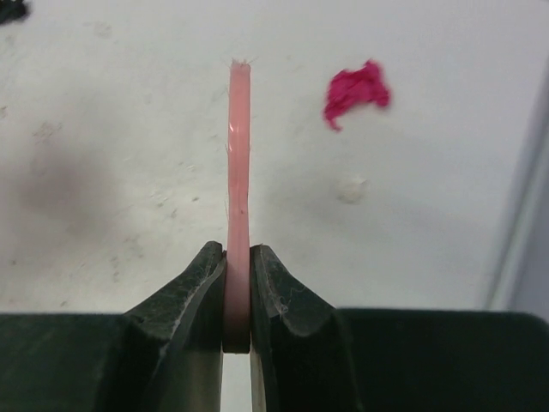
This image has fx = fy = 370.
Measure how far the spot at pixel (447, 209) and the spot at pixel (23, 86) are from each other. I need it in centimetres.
51.6 centimetres
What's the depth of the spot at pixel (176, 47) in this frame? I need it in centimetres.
44.1 centimetres
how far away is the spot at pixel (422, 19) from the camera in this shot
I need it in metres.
0.445 metres
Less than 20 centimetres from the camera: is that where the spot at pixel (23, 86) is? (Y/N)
N
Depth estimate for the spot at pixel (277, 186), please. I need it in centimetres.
41.3 centimetres
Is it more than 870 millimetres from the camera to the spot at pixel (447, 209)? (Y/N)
N
